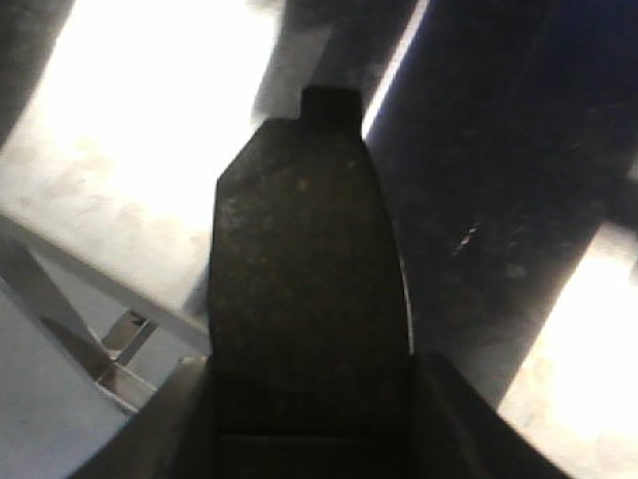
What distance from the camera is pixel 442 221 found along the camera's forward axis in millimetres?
304

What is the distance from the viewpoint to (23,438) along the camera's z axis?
116.7cm

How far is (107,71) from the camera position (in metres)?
0.341

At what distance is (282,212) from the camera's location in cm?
12.5

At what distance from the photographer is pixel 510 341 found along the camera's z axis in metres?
0.282

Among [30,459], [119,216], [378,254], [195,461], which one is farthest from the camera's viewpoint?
[30,459]

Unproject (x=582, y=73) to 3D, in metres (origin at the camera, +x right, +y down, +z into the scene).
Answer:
(0.126, -0.080, 0.337)

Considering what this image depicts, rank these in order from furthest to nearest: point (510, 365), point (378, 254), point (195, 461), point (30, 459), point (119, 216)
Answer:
point (30, 459) > point (119, 216) > point (510, 365) > point (378, 254) > point (195, 461)

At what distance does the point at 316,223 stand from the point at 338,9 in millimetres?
253

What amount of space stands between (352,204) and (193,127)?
21.6 centimetres

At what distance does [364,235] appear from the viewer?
12.0 centimetres

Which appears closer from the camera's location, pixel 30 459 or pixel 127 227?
pixel 127 227

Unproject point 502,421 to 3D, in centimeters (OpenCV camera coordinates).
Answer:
(2.5, 2.5, 9.5)

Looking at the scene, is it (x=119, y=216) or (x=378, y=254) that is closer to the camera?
(x=378, y=254)

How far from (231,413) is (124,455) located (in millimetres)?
29

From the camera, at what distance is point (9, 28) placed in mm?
351

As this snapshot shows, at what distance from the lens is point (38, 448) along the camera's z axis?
3.819 feet

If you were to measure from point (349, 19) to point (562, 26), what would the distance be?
4.19 inches

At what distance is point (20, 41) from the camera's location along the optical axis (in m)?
0.348

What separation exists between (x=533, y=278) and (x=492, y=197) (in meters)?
0.040

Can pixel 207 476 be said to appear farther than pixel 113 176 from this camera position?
No

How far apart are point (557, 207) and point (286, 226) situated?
0.705 ft

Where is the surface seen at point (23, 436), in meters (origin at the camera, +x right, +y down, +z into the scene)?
(-0.494, 0.329, 1.170)
